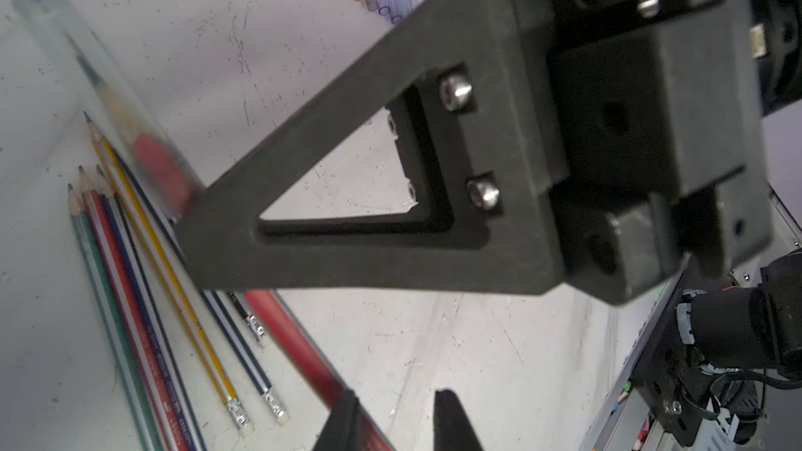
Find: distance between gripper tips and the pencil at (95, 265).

Distance is 19.0 centimetres.

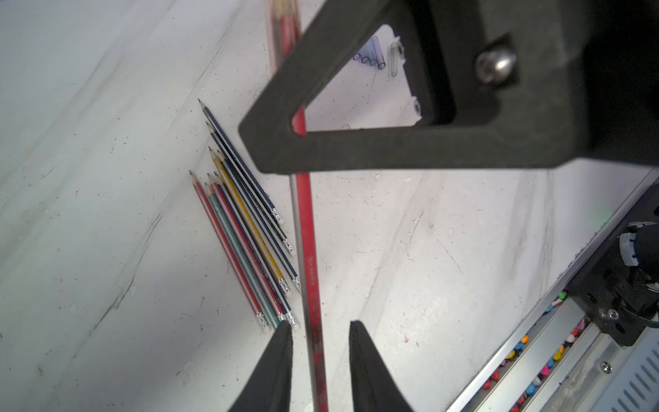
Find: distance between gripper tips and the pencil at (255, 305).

Distance is 16.2 centimetres.

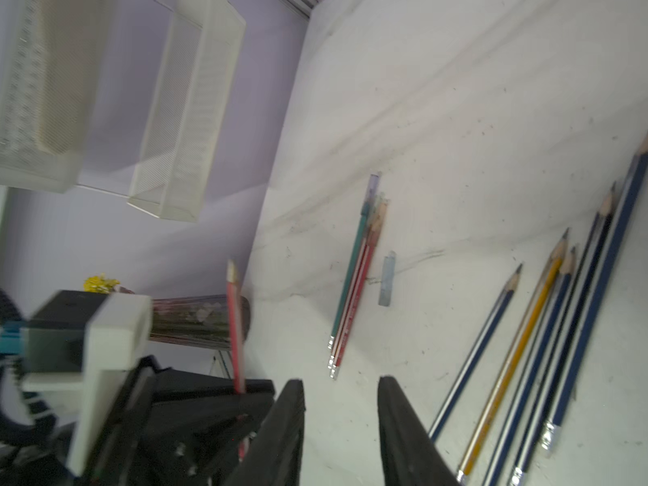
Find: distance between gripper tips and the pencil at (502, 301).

Distance is 15.2 centimetres.

